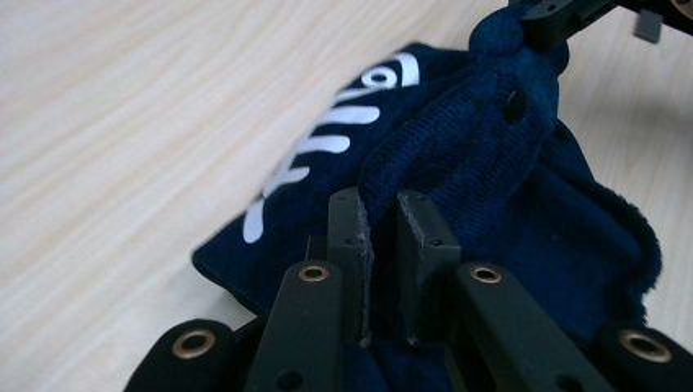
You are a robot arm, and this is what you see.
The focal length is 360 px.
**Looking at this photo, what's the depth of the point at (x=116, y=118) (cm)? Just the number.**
22.1

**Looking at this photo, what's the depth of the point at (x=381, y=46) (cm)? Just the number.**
27.8

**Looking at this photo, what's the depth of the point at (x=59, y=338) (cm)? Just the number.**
16.0

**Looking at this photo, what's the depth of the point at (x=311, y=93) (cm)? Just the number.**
24.6

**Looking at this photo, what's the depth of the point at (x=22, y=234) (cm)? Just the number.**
18.1

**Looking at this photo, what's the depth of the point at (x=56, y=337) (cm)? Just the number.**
16.0

